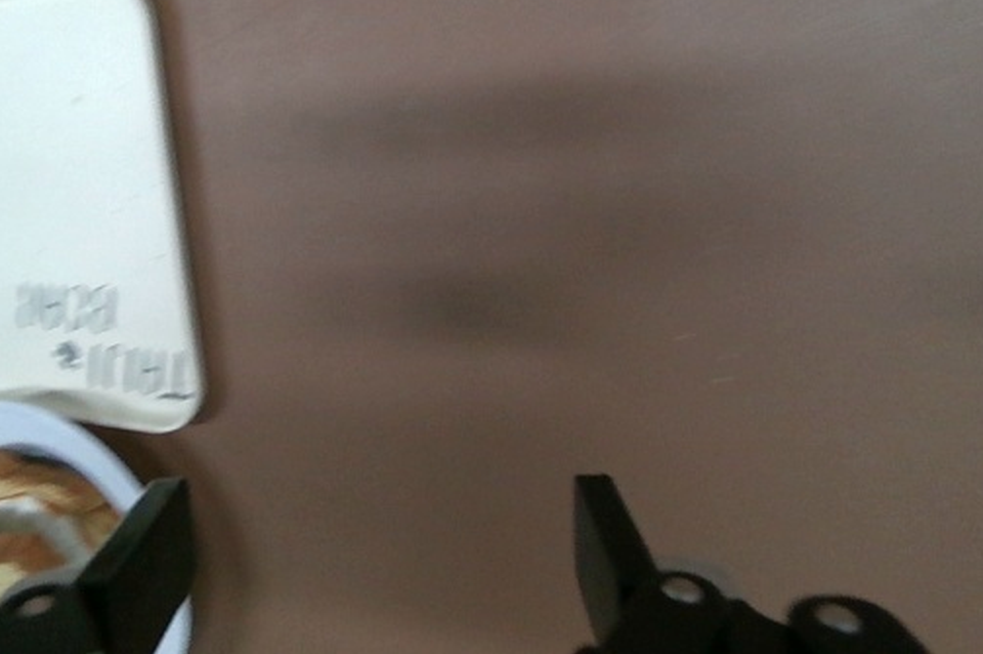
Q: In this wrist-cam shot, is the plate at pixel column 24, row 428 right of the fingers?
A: no
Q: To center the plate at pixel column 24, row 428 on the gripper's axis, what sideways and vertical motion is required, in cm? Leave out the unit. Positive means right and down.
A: -23.7, 10.0
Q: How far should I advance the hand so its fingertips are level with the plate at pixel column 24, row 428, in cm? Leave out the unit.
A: 28.7
